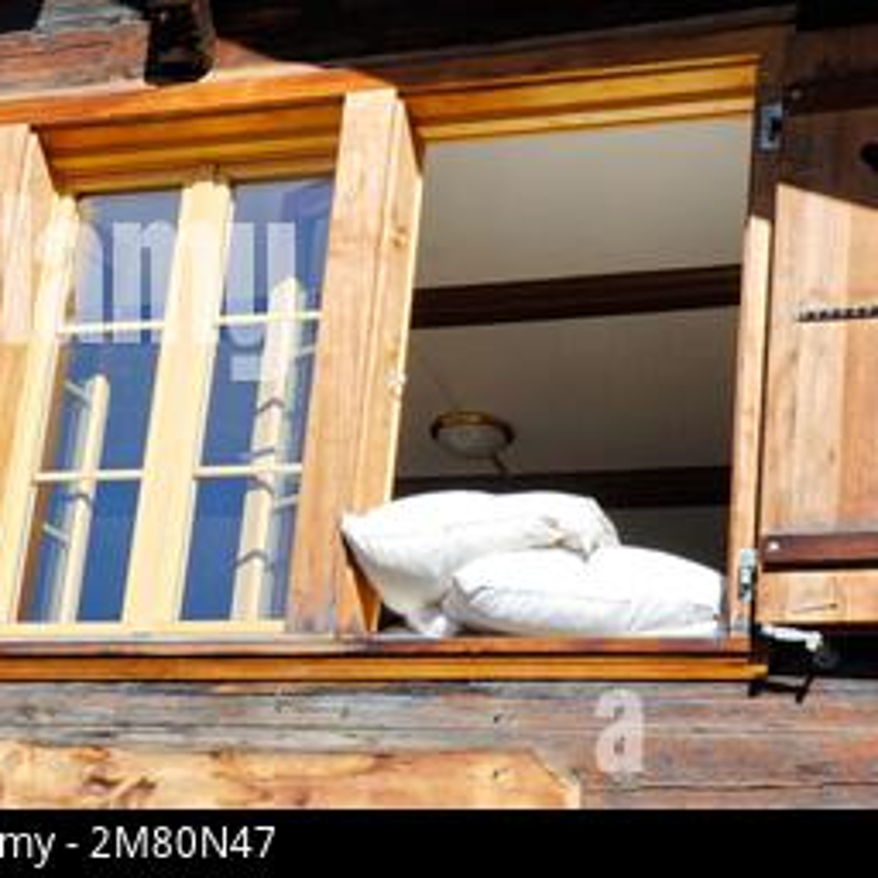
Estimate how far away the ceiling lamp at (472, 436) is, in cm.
1075.0
